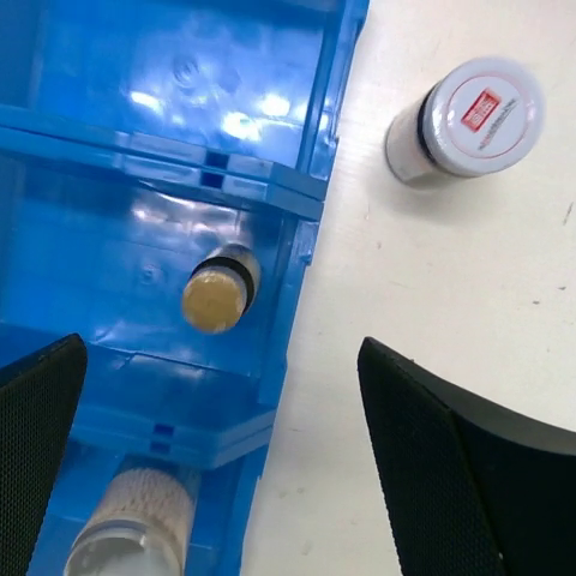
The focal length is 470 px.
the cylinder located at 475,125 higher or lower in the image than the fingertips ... higher
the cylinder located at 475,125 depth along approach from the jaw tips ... 15.0 cm
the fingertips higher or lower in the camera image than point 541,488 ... higher
